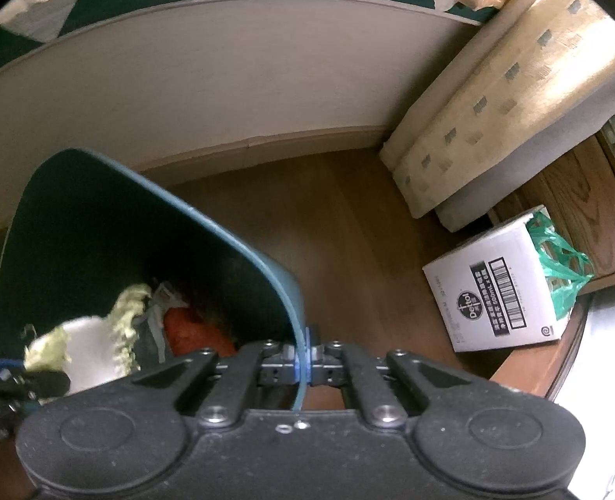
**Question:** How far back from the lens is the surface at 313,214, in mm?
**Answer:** 482mm

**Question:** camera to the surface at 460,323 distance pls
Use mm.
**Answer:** 462mm

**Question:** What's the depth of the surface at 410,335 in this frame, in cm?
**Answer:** 47cm

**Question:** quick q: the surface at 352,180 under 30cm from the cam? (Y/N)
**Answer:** N

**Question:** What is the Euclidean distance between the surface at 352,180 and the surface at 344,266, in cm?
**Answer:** 17cm

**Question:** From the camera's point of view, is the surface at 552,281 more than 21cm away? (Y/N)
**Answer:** Y

